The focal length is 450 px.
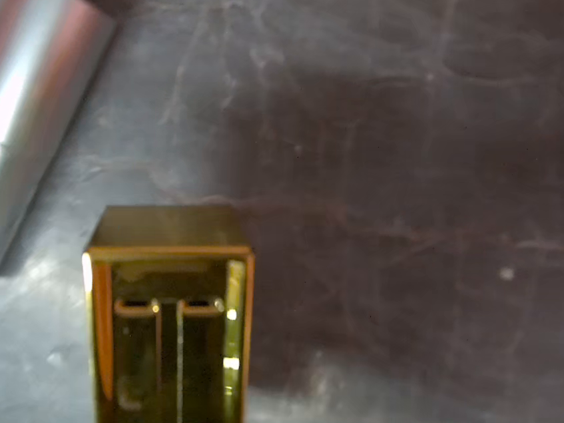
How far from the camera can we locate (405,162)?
0.364 feet

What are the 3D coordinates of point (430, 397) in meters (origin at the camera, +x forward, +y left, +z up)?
(0.123, -0.035, -0.043)

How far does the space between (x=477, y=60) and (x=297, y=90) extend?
0.119 ft

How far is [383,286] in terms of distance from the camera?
0.382 feet

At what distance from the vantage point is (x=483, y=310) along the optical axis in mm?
119

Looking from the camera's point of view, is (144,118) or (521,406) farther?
(521,406)

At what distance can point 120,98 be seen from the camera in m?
0.103

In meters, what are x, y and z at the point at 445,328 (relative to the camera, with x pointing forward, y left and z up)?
(0.119, -0.037, -0.026)

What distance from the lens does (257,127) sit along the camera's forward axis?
10.6 cm

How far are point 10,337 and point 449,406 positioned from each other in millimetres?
117

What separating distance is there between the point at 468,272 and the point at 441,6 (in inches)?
2.15

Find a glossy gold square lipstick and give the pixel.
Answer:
[171,355]

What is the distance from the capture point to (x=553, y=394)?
124 mm

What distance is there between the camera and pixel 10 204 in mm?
91

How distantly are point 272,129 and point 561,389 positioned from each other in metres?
0.089

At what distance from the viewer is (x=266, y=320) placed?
4.57 inches
